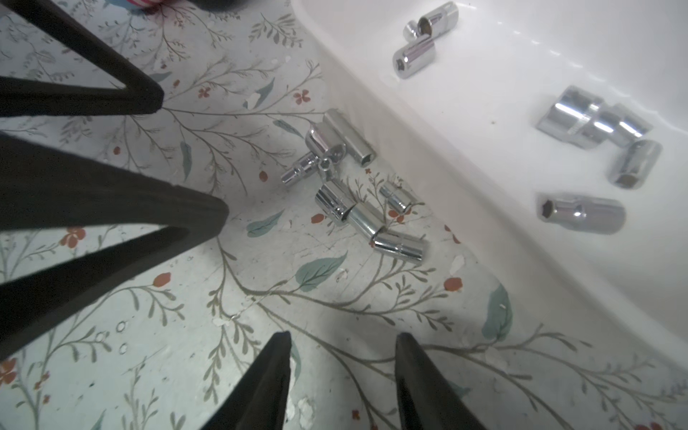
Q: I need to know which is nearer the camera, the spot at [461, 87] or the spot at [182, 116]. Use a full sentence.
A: Depth-wise, of the spot at [461, 87] and the spot at [182, 116], the nearer is the spot at [461, 87].
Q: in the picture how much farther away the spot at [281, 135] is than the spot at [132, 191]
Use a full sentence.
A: From the camera, the spot at [281, 135] is more distant than the spot at [132, 191] by 118 mm.
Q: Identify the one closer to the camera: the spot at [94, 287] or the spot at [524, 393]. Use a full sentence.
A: Of the two, the spot at [94, 287] and the spot at [524, 393], the one nearest the camera is the spot at [94, 287].
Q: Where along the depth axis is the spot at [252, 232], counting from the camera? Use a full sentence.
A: Looking through the camera, the spot at [252, 232] is about 154 mm away.
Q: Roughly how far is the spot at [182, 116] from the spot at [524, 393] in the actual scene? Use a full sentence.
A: The actual distance between the spot at [182, 116] and the spot at [524, 393] is close to 278 mm.
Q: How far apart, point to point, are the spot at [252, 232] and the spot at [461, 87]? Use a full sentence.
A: The distance of the spot at [252, 232] from the spot at [461, 87] is about 173 mm.
